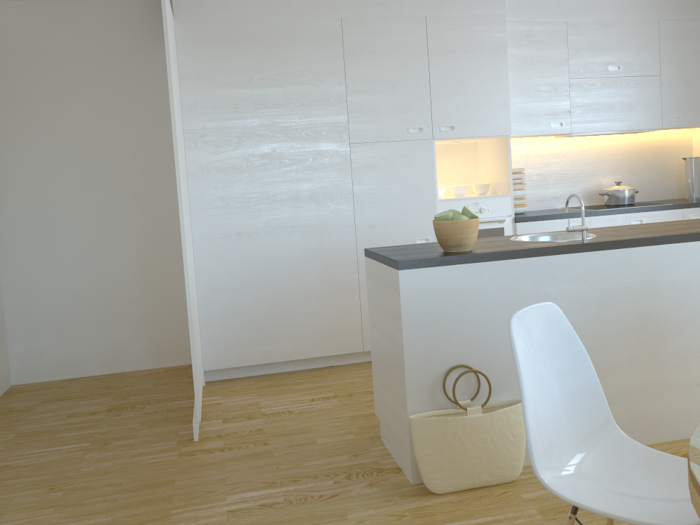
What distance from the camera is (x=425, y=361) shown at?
8.91 feet

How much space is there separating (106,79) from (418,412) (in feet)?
11.0

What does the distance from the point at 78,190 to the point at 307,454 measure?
270 cm

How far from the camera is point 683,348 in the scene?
117 inches

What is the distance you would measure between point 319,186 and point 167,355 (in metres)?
1.75

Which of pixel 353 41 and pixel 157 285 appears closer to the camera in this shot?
pixel 353 41

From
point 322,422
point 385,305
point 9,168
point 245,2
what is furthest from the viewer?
point 9,168

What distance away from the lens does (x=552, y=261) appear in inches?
110

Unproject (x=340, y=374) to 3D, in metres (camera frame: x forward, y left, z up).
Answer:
(4.39, 0.06, -0.75)

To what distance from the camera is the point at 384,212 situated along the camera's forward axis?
447cm

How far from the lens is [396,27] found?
435 centimetres

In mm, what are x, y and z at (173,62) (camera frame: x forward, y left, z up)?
(3455, 967, 1091)

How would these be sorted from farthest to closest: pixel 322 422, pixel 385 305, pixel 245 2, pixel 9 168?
1. pixel 9 168
2. pixel 245 2
3. pixel 322 422
4. pixel 385 305

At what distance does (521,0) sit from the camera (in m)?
4.72

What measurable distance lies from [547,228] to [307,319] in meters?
1.89

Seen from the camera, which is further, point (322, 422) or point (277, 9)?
point (277, 9)

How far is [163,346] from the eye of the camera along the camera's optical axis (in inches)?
191

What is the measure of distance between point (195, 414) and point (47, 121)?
2.46 metres

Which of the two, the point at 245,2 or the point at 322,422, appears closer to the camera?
the point at 322,422

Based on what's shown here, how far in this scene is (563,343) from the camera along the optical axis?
1.90m

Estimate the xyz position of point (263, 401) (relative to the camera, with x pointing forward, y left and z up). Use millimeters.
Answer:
(3936, 524, -840)

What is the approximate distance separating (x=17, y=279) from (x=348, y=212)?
2402mm

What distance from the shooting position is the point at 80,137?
4563 millimetres
